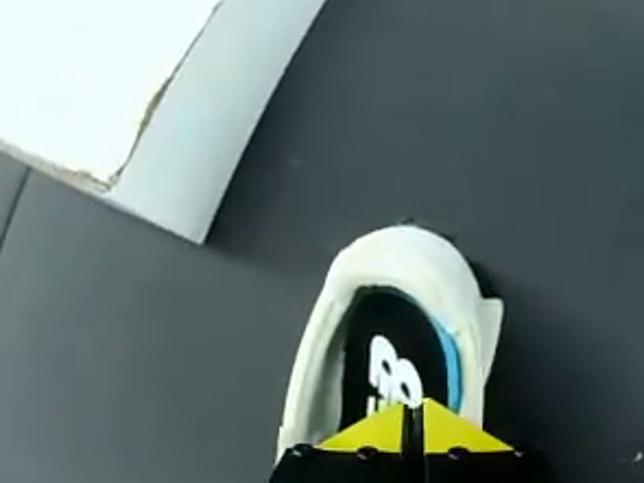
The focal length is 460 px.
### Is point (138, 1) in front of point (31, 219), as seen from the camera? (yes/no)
yes

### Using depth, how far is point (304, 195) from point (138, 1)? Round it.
0.16 meters

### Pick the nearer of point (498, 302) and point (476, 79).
point (498, 302)

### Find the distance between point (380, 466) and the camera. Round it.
0.08 meters

